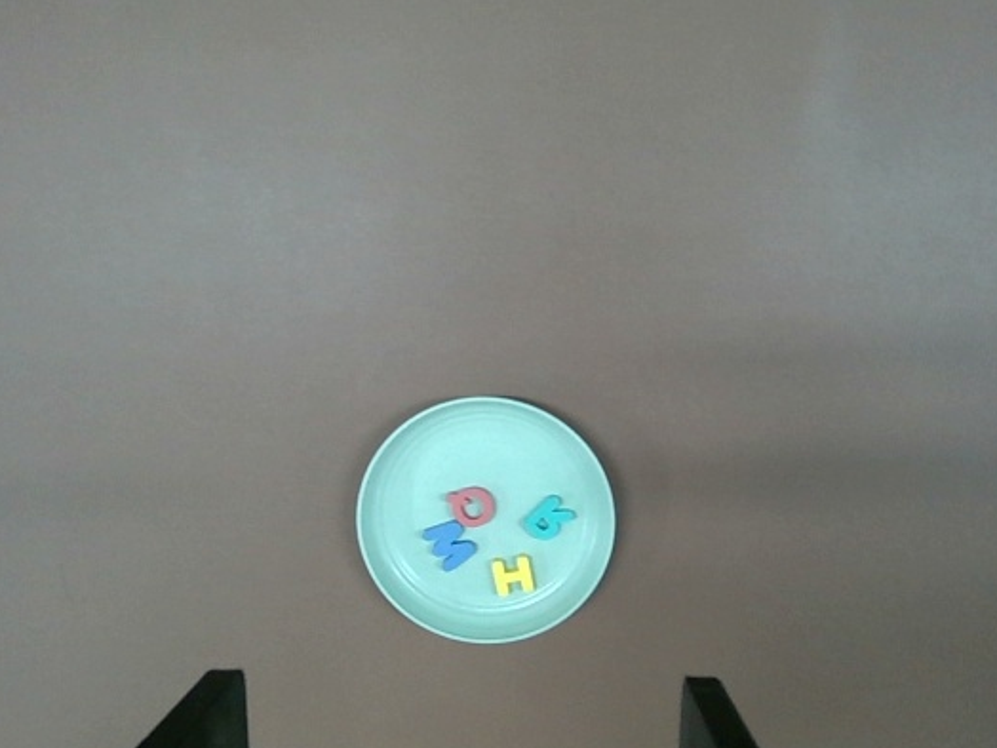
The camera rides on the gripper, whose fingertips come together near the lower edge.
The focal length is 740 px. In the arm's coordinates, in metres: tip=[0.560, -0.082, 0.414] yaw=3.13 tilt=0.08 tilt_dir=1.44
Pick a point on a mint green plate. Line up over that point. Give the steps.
Mint green plate: pixel (503, 446)
Spot straight below the gripper: (504, 423)
Offset right in the picture ≈ -0.002 m
Offset up in the picture ≈ -0.018 m
Picture right, in the arm's axes = (cos(yaw), sin(yaw)) = (cos(3.13), sin(3.13)) = (-1.000, 0.012)
Picture up, in the arm's axes = (-sin(yaw), cos(yaw)) = (-0.012, -1.000)
Move = offset right × picture right + offset up × picture up = -0.002 × (-1.000, 0.012) + (-0.018) × (-0.012, -1.000) = (0.002, 0.018) m
New position = tip + move = (0.560, -0.082) + (0.002, 0.018) = (0.562, -0.064) m
Length of the move = √(0.002² + 0.018²) = 0.018 m
Lined up before the move (within 0.02 m)? 0.018 < 0.02, so yes
